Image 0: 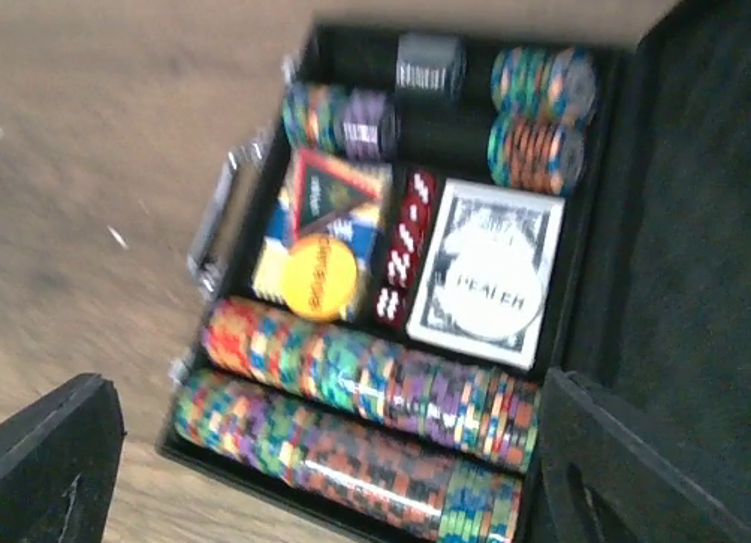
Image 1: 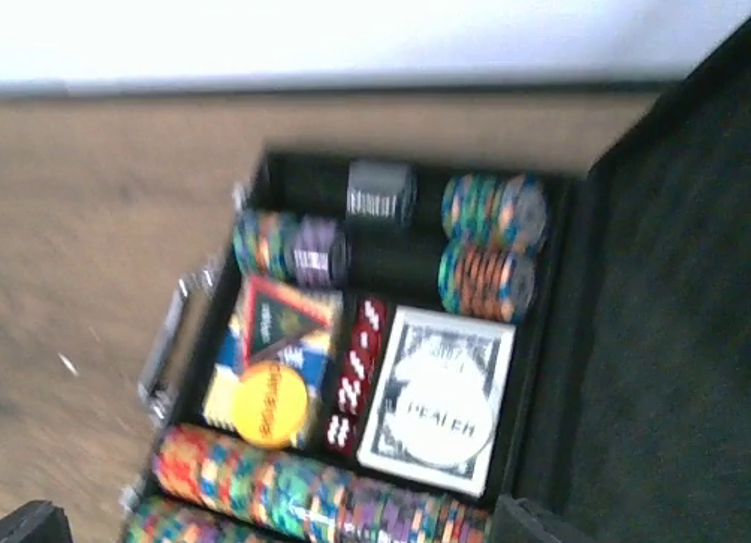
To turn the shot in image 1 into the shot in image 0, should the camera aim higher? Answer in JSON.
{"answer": "no"}
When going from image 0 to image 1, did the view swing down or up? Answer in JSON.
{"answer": "up"}
